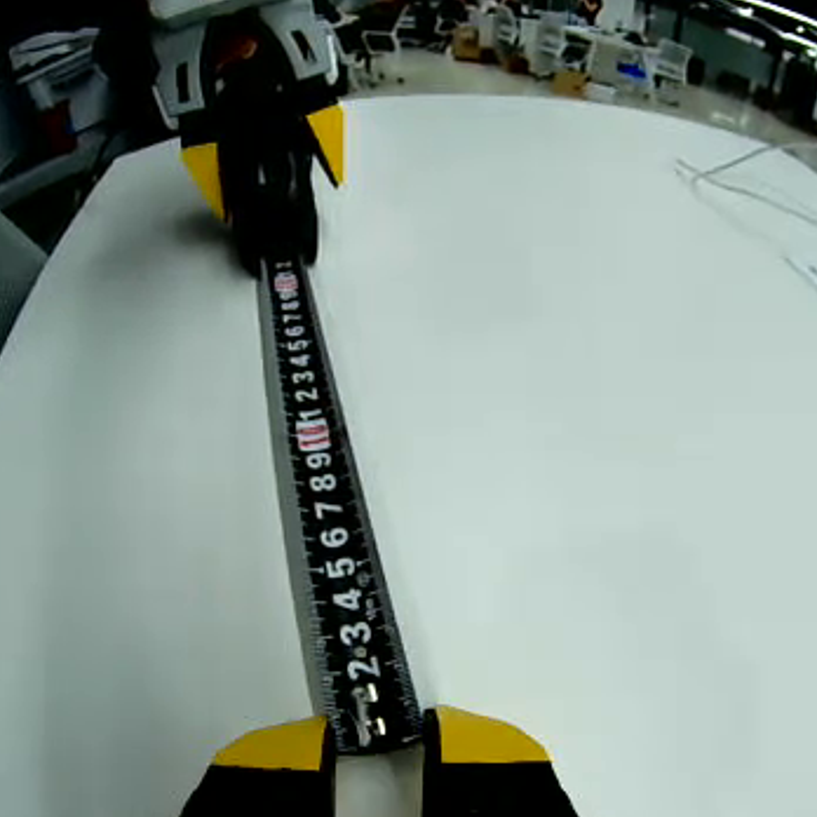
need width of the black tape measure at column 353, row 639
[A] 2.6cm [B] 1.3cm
[A]
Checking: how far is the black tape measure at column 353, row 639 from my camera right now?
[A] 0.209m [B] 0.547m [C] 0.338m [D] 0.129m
[D]
